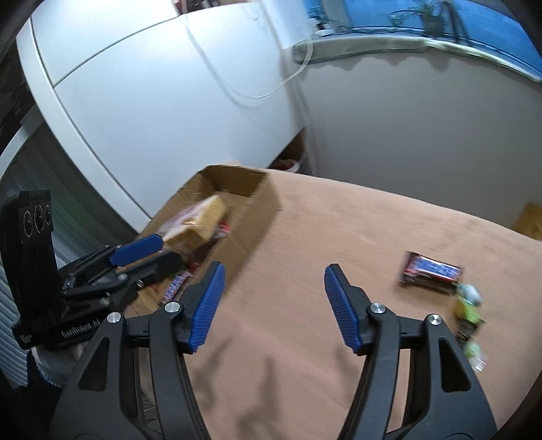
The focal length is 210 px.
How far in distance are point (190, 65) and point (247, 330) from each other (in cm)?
50.6

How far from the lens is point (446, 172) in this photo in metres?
0.510

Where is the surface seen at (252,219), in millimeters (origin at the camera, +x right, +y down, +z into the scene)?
(-25, 5, 266)

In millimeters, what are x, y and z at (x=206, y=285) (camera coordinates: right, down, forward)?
(-32, 34, 94)

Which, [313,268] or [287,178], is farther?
[287,178]

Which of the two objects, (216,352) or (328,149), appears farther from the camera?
(328,149)

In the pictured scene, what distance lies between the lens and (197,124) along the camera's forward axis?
16.48 inches

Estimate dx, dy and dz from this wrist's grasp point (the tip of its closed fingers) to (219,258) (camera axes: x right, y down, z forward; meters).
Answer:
(-0.062, 0.012, 0.101)

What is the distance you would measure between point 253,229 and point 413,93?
1.882ft

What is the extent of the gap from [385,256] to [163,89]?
47.9 cm

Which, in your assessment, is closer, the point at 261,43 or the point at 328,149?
the point at 261,43

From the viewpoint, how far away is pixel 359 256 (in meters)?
0.228

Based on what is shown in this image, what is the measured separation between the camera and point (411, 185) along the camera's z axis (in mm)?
651

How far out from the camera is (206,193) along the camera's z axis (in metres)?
0.389

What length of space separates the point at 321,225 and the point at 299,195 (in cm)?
7.0

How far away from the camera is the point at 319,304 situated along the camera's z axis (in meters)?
0.208

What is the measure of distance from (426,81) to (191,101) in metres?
0.606

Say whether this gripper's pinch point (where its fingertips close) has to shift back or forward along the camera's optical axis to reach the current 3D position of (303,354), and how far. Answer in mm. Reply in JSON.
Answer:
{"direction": "forward", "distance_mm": 48}

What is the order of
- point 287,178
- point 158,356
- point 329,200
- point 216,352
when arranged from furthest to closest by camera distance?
point 287,178 → point 329,200 → point 216,352 → point 158,356

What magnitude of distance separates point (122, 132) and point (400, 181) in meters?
0.850

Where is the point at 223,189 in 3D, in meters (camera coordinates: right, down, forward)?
(-0.095, -0.049, 0.393)

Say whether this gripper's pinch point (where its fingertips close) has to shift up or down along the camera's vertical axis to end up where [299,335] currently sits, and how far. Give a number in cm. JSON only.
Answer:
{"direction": "down", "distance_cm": 9.0}

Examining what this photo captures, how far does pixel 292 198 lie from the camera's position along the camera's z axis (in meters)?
0.326

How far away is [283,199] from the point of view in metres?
0.331

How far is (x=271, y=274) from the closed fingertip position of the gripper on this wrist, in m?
0.128

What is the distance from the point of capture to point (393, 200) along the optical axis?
259mm

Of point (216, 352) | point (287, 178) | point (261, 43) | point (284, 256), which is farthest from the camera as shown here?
point (261, 43)
